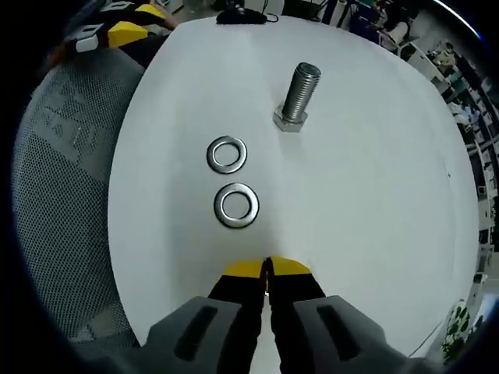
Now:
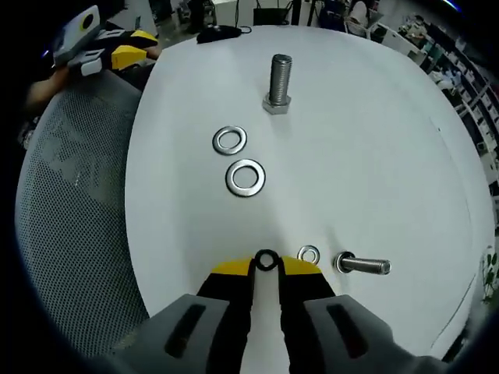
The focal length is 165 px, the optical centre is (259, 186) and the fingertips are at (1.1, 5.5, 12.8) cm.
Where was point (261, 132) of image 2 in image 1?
[265, 151]
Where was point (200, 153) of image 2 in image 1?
[192, 164]
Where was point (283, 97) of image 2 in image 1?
[299, 114]
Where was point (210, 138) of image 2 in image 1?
[206, 147]
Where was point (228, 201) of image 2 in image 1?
[214, 228]
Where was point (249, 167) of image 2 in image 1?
[242, 194]
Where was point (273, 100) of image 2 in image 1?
[286, 115]
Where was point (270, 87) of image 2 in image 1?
[287, 99]
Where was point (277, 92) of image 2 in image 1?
[293, 108]
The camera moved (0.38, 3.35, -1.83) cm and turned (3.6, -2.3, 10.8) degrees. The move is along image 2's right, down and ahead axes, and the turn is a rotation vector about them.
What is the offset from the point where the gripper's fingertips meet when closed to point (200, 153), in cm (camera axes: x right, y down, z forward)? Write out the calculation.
Match in image 1: (192, 164)
Lens distortion: small
Corrected for the turn = (192, 164) rotated by (-3.6, 2.3, -10.8) degrees = (198, 187)
Disparity in y = 187 - 153 = 34 px
Pixels from centre = 187 - 186 = 1 px
Depth = (focal length × move down - pixels from centre × move ahead) / disparity = (165 × 3.35 - 1 × (-1.83)) / 34 = (552.75 - (-1.83)) / 34 = 554.58 / 34 = 16.3 cm
Right of the camera ≈ -6.1 cm
Down from the camera ≈ -3.5 cm
Offset = (right, down, depth) - fingertips = (-6.1, -3.5, 16.3) - (1.1, 5.5, 12.8) = (-7.2, -9.0, 3.5) cm
Between the fingers? no
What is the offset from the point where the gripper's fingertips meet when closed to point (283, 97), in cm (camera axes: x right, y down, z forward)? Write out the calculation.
Match in image 1: (299, 114)
Lens distortion: too large to triangulate
Estimated depth ≈ 15.6 cm
Right of the camera ≈ 2.6 cm
Down from the camera ≈ -9.5 cm
Offset = (right, down, depth) - fingertips = (2.6, -9.5, 15.6) - (1.1, 5.5, 12.8) = (1.5, -15.0, 2.8) cm
Between the fingers? no
